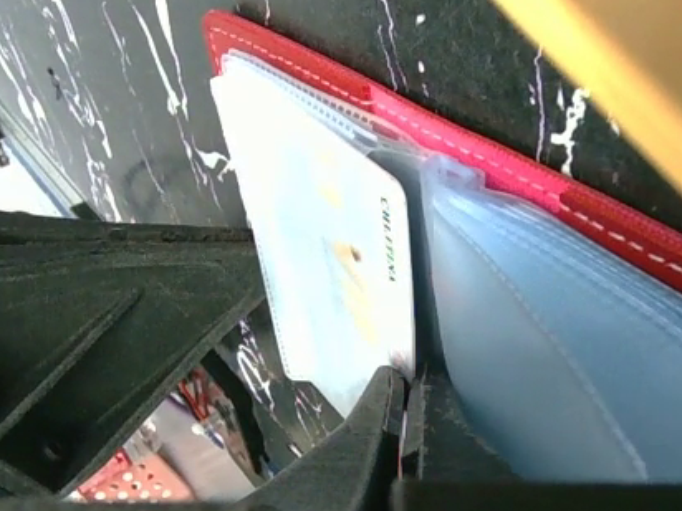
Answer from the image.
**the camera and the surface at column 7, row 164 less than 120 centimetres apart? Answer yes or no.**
Yes.

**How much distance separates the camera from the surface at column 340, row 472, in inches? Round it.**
Approx. 3 inches.

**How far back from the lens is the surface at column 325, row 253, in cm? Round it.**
Approx. 16 centimetres.

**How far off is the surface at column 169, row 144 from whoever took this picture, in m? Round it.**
Approx. 0.25 metres.

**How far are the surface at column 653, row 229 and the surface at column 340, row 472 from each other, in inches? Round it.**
Approx. 2 inches.

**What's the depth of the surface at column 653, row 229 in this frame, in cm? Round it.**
Approx. 8 centimetres.

